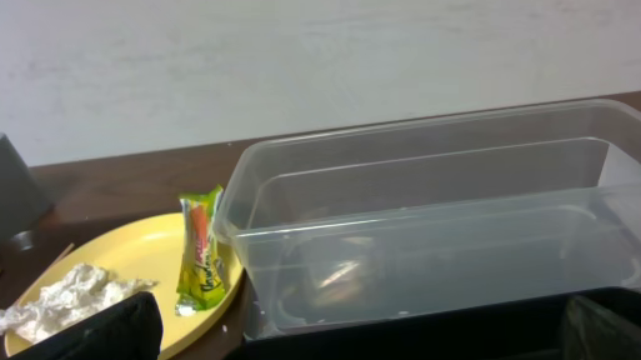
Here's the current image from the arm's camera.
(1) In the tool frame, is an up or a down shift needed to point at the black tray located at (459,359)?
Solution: down
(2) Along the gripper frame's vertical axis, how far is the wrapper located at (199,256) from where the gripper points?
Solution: 13.3 cm down
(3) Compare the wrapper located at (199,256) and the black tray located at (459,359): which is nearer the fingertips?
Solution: black tray
